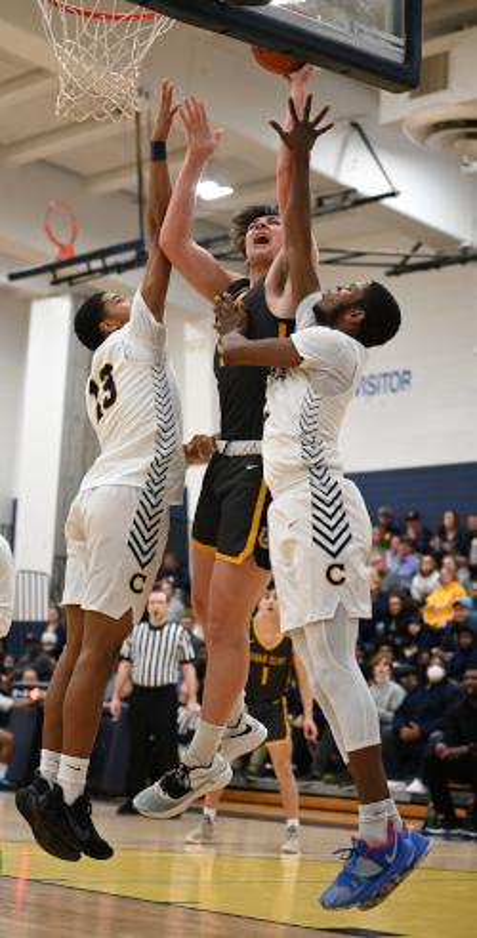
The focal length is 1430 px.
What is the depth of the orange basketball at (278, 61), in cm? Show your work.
Opposite edges: (251, 49), (304, 66)
Actual span ≈ 23.5 cm
Span in the image = √((304 - 251)² + (66 - 49)²) = 56 px
Depth = focal length × actual span / span in the image = 1430 × 23.5 / 56 = 600.1 cm
